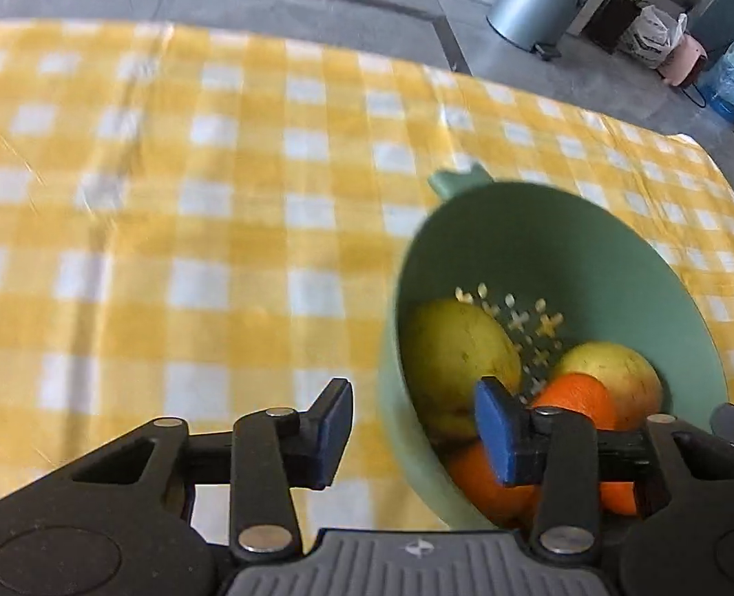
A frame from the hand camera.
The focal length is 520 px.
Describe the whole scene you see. Your gripper is positioned over a green colander holding yellowish-green and orange round fruits. The colander sits on a table with a yellow and white checkered cloth. Beyond the table is a gray floor with a bin and some bags in the background.
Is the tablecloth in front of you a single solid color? No, it is checkered.
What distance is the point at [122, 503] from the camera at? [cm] 6.7
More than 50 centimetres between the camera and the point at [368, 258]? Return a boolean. false
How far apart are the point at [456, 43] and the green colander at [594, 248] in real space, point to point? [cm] 120.0
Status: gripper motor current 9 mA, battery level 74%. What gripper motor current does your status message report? The gripper motor current is 9 mA.
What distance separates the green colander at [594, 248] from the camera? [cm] 27.1
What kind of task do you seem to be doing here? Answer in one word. Grasping
